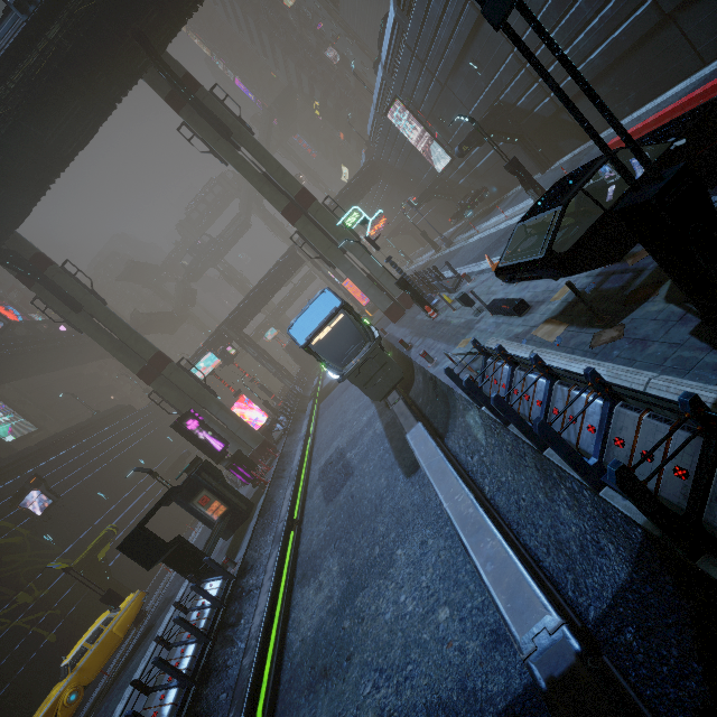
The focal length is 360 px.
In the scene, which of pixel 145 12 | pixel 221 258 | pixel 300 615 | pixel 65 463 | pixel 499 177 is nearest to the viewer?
pixel 300 615

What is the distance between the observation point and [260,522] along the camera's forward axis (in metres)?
16.1

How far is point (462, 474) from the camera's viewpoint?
8.42 meters

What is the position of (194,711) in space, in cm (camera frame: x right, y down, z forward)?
(-395, 850, 862)

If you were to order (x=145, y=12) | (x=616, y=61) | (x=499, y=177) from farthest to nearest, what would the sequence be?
(x=499, y=177) → (x=145, y=12) → (x=616, y=61)

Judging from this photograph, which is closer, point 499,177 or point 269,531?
point 269,531

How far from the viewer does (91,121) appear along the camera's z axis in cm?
1948

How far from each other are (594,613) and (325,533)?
30.3 ft

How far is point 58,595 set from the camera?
21.5m

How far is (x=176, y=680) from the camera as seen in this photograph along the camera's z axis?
30.5 feet

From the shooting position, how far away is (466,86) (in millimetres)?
22250

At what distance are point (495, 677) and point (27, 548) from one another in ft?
96.9

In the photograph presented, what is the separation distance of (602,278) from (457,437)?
5.14 m

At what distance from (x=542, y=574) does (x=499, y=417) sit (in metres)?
2.54

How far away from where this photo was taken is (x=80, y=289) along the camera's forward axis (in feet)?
73.3

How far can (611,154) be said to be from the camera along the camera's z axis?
3.59 meters

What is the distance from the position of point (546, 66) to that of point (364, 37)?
1502 inches

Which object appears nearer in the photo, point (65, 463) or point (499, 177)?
point (499, 177)

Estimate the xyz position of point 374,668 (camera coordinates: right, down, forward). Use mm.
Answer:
(301, 5745, 6648)

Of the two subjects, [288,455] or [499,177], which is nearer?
[288,455]

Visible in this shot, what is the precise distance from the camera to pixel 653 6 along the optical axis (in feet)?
41.1

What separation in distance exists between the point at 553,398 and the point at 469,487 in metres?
2.72

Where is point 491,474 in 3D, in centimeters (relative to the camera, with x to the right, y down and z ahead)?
(285, 249, 770)
